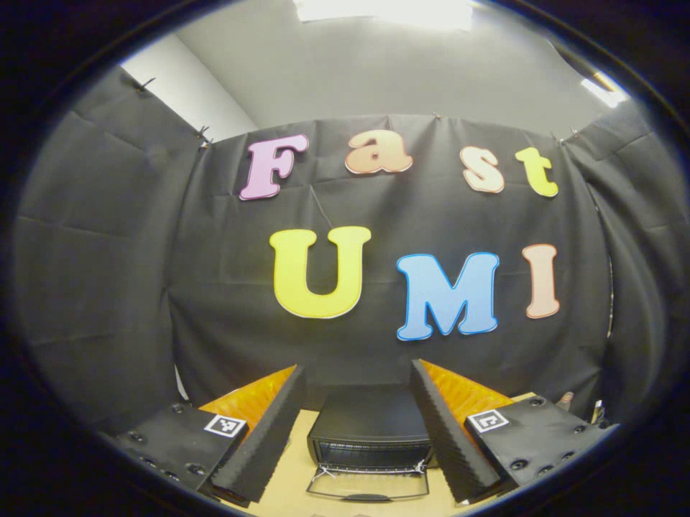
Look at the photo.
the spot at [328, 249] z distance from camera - 78cm
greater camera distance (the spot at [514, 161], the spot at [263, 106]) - the spot at [263, 106]
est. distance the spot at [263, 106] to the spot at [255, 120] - 27cm
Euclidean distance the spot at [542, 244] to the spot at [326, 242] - 84cm
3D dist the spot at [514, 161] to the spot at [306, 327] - 115cm
